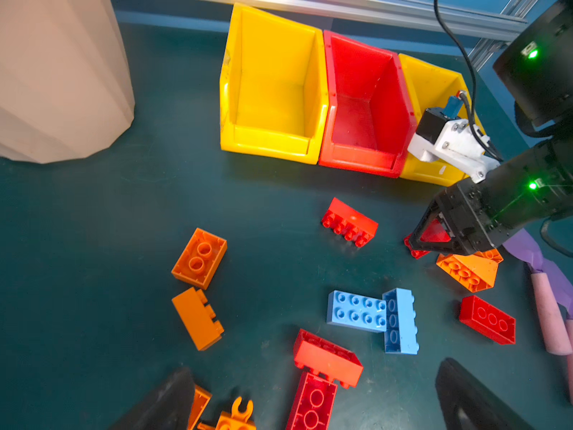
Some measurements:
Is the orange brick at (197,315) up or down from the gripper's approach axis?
down
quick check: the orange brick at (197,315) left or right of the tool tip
left
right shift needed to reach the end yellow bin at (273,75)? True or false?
false
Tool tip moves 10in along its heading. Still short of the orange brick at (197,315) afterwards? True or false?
false
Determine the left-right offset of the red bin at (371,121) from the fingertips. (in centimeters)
10.9cm right
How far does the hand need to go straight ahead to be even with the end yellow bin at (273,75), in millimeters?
380mm
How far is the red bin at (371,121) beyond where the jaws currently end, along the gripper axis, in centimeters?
37.6cm
